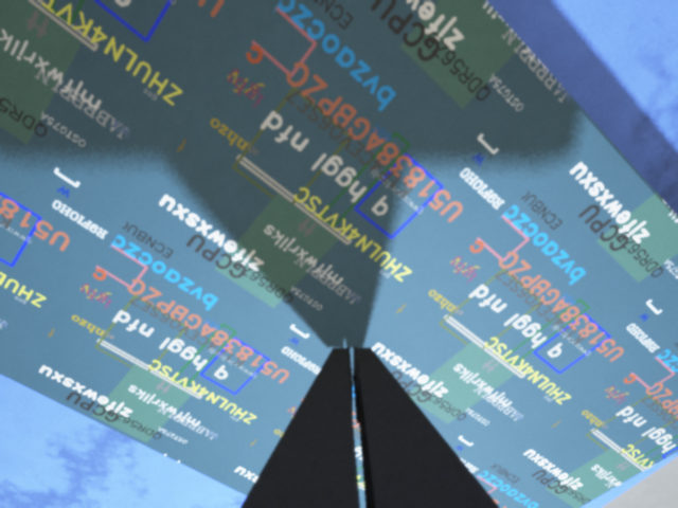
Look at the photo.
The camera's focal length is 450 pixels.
Could you figure out which of the spot at pixel column 645, row 399 and the spot at pixel column 181, row 264 is farther away?
Answer: From the camera's viewpoint, the farther of the spot at pixel column 645, row 399 and the spot at pixel column 181, row 264 is the spot at pixel column 645, row 399.
From the camera, how far is the spot at pixel column 332, row 304? Round it.
Answer: In camera coordinates, the spot at pixel column 332, row 304 has a depth of 13 cm.
distance from camera to the spot at pixel column 64, row 488? Round it.
Answer: The scene depth at the spot at pixel column 64, row 488 is 22 cm.
What's the camera depth reading for the spot at pixel column 250, row 418? Round it.
Answer: Measured from the camera, the spot at pixel column 250, row 418 is 16 cm away.
What's the distance between the spot at pixel column 220, row 206 and the box near column 325, row 229? Round it.
Answer: Going straight from the spot at pixel column 220, row 206 to the box near column 325, row 229 covers 3 cm.
how far the spot at pixel column 181, row 264 from the spot at pixel column 332, row 304
Round it.
Answer: The spot at pixel column 181, row 264 and the spot at pixel column 332, row 304 sit about 4 cm from each other.
Along the viewing direction, how far away is the box near column 325, row 229? Round it.
Answer: The box near column 325, row 229 sits 12 cm from the camera.
From where this photo was taken, how far away is the spot at pixel column 15, row 234? Round it.
Answer: The spot at pixel column 15, row 234 has a depth from the camera of 12 cm.
